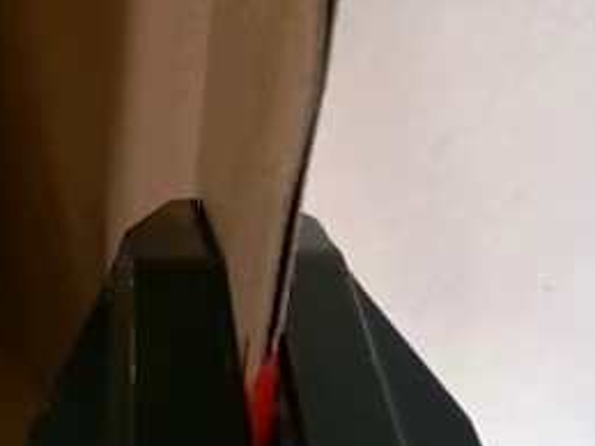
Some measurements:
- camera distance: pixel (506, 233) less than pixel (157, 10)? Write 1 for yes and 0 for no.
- 0
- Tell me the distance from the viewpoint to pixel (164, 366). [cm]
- 6.5 cm
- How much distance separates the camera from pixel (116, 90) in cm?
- 11.4 cm
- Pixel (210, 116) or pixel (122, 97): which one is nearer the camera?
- Pixel (210, 116)
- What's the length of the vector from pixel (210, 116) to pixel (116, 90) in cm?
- 3.3 cm
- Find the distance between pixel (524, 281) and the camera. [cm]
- 21.5 cm
